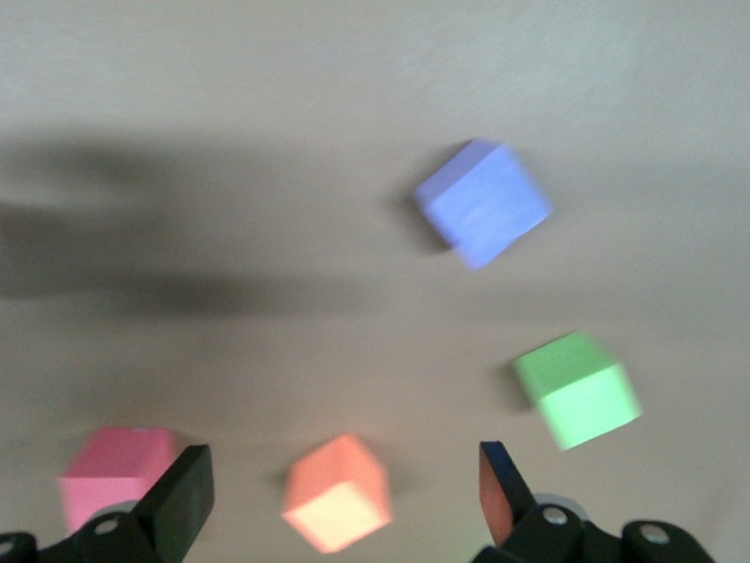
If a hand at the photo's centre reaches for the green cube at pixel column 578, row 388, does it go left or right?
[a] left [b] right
b
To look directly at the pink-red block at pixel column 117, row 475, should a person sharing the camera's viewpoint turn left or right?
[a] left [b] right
a
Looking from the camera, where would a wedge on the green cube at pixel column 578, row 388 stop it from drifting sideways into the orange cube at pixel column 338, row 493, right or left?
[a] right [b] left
b
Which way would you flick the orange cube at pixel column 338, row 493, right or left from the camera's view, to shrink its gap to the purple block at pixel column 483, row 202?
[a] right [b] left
a
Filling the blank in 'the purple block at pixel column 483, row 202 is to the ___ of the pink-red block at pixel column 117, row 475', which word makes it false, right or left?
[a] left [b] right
a
